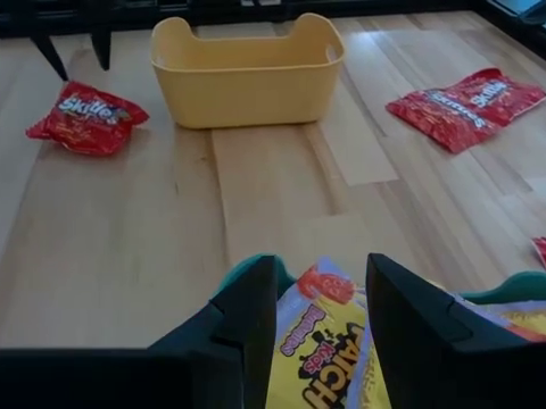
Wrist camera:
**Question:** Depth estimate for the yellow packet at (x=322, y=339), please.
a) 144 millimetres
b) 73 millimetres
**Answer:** a

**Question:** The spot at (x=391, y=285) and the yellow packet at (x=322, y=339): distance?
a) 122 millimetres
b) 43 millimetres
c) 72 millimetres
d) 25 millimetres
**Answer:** c

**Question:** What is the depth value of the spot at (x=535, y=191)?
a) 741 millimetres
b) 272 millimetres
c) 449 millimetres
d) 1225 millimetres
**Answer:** b

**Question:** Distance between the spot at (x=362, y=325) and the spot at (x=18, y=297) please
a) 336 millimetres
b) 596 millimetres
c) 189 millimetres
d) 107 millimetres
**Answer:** c

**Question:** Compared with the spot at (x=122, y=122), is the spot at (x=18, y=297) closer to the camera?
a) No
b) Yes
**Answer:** b

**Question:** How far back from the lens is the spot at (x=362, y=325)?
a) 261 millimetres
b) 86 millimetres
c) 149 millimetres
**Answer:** c

